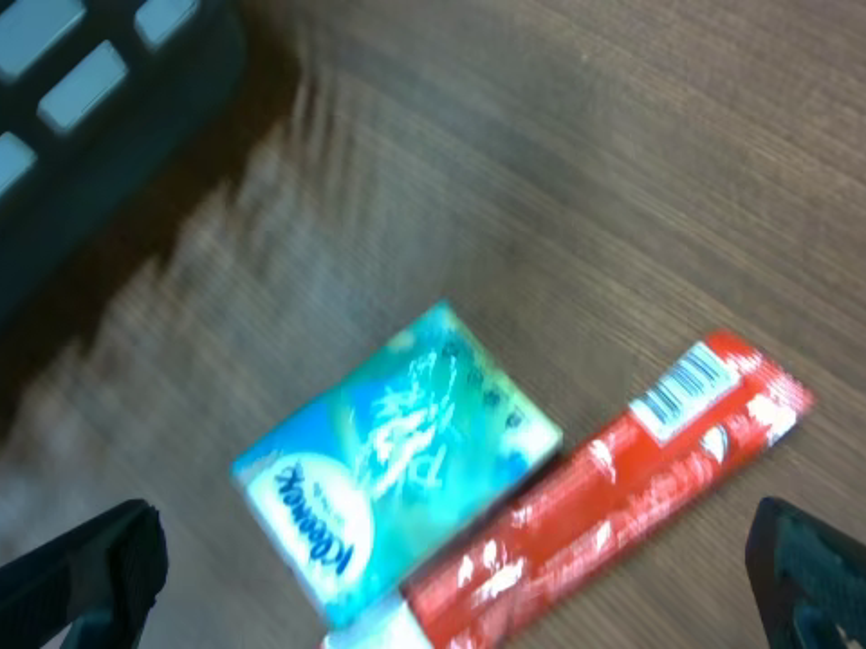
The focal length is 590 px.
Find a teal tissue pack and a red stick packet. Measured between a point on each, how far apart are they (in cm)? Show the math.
Teal tissue pack: pixel (406, 449), depth ≈ 14.9 cm
Red stick packet: pixel (695, 429), depth ≈ 16.5 cm
Offset in the image plane ≈ 8.0 cm
Depth offset = 16.5 - 14.9 = 1.6 cm
Straight-line distance = √(offset in the image plane² + depth offset²) = √(8.0² + 1.6²) = 8.2 cm
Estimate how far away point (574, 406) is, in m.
0.178
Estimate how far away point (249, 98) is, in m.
0.223
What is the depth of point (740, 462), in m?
0.165
